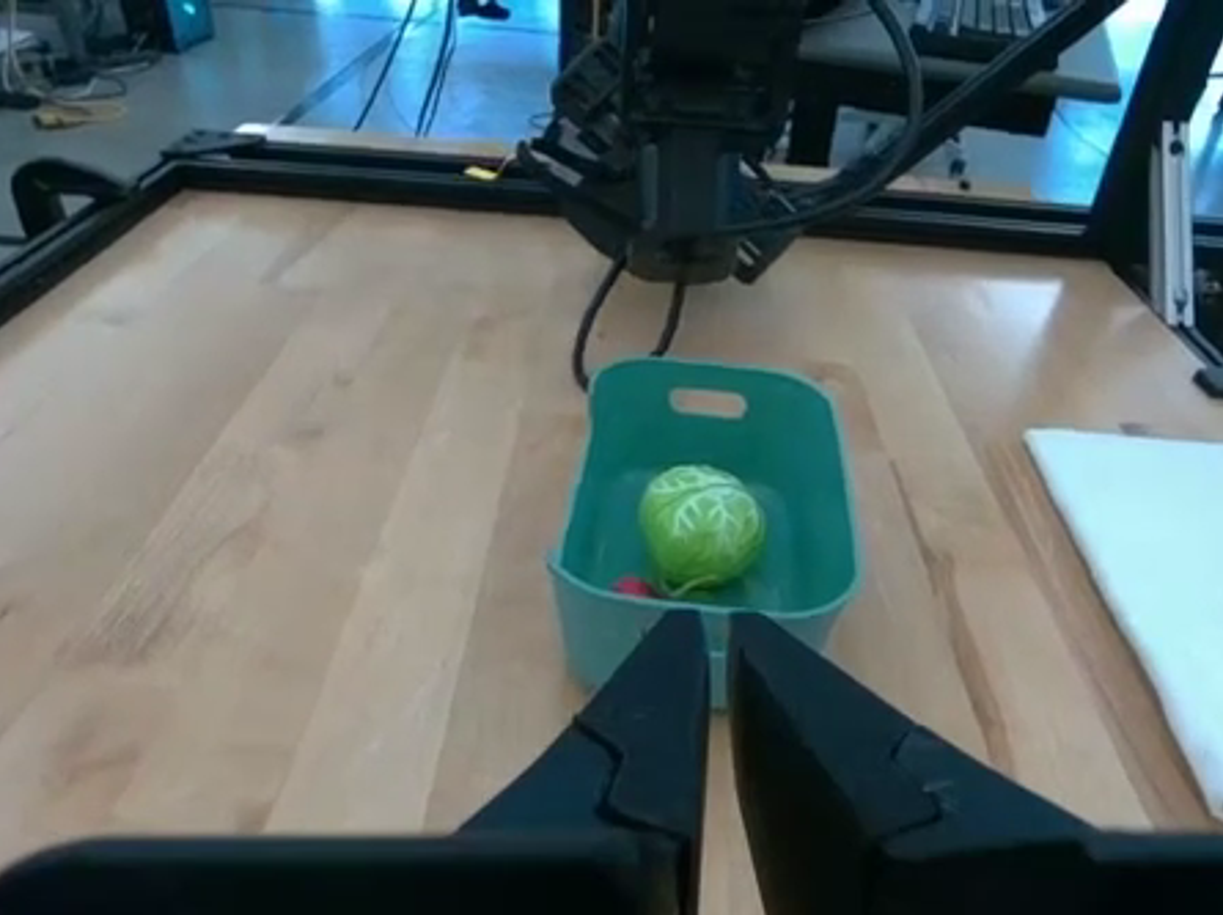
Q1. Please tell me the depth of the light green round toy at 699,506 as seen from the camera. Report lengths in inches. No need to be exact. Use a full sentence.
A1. From the lens, the light green round toy at 699,506 is about 13 inches away.

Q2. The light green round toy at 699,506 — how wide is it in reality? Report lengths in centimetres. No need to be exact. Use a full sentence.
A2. The span of the light green round toy at 699,506 from edge to edge is 4 centimetres.

